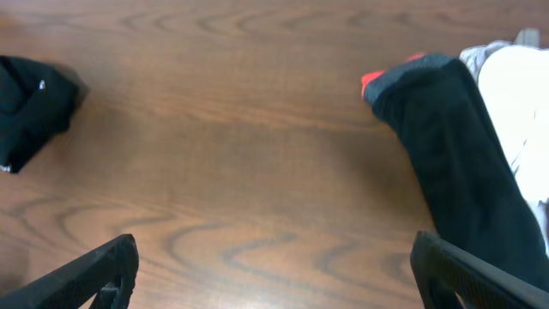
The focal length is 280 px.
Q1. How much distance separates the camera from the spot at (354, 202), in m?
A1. Estimated at 0.417 m.

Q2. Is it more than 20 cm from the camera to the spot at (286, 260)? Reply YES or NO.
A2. YES

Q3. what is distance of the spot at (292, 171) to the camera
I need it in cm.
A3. I'd estimate 45.1 cm.

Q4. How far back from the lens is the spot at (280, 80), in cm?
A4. Maybe 52.8 cm.

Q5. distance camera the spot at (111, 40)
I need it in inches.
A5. 25.3 in from the camera.

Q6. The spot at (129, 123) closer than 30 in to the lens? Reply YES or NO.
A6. YES

